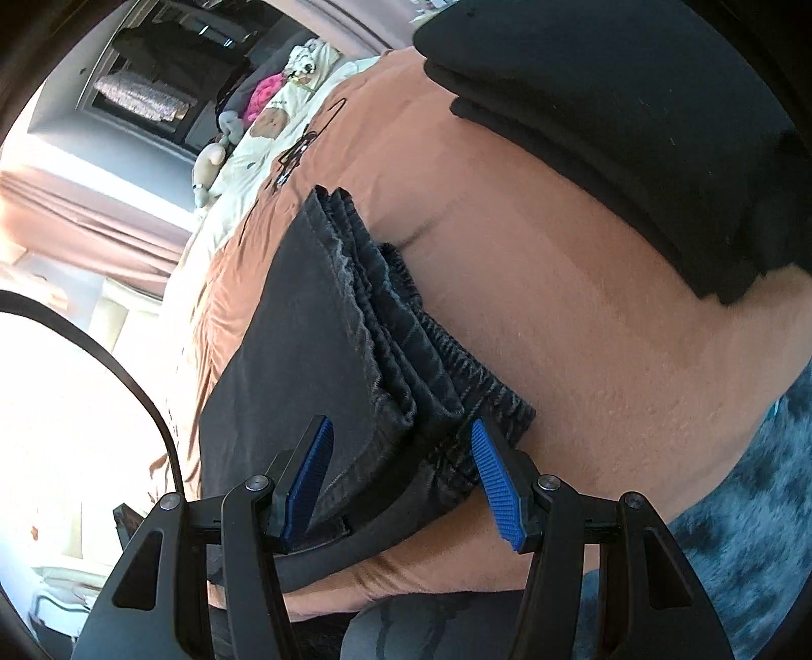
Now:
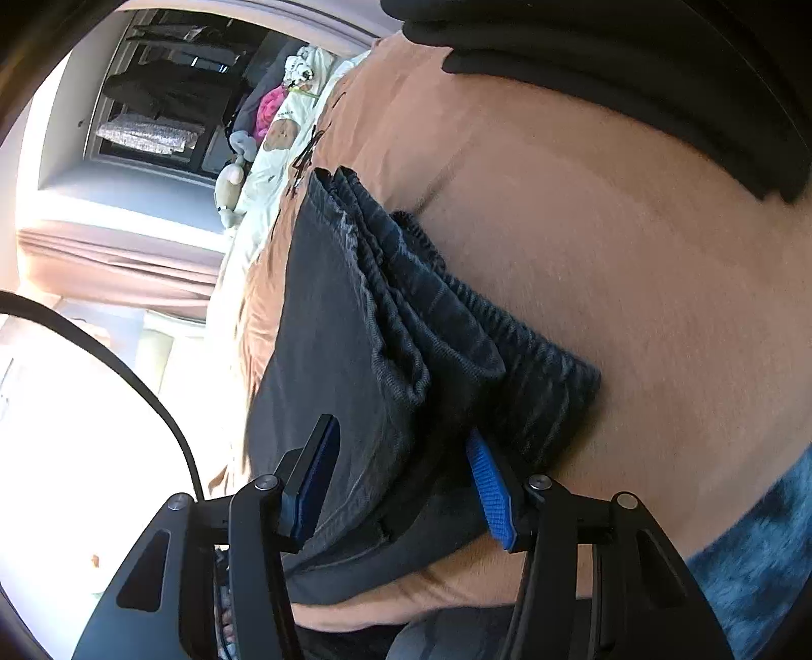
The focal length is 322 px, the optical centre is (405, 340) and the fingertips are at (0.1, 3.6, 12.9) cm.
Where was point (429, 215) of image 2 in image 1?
[413, 253]
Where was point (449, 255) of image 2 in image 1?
[427, 296]
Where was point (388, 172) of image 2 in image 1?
[378, 197]
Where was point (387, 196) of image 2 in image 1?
[374, 222]
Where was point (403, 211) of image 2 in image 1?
[390, 243]
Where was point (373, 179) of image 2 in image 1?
[361, 199]
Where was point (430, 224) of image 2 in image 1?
[413, 262]
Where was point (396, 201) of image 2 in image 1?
[382, 230]
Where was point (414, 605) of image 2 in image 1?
[369, 593]
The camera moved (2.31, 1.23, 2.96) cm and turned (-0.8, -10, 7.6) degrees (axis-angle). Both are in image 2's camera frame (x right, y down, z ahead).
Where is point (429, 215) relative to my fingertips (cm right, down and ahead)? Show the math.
Same point in image 1: (413, 253)
Lens distortion: too large to triangulate
Depth: about 21.3 cm
Right of the camera: about 1.7 cm
Down from the camera: about -8.8 cm
Offset = (right, down, depth) - fingertips = (1.7, -8.8, 21.3) - (0.1, 3.6, 12.9) = (1.6, -12.4, 8.4) cm
Between the fingers? no
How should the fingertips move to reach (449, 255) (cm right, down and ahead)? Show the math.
Same point in image 1: (427, 296)
Lens distortion: small
Corrected for the turn = (427, 296) rotated by (0.8, 10, -7.6) degrees = (478, 284)
Parallax in x = 478 - 449 = 29 px
Pixels from centre = 478 - 405 = 73 px
Depth = (focal length * move right - pixels from centre * move ahead) / parallax = (322 * 2.31 - 73 * 2.96) / 29 = (743.82 - 216.08) / 29 = 527.74 / 29 = 18.2 cm
Right of the camera: about 2.6 cm
Down from the camera: about -5.0 cm
Offset = (right, down, depth) - fingertips = (2.6, -5.0, 18.2) - (0.1, 3.6, 12.9) = (2.5, -8.6, 5.3) cm
Between the fingers? no
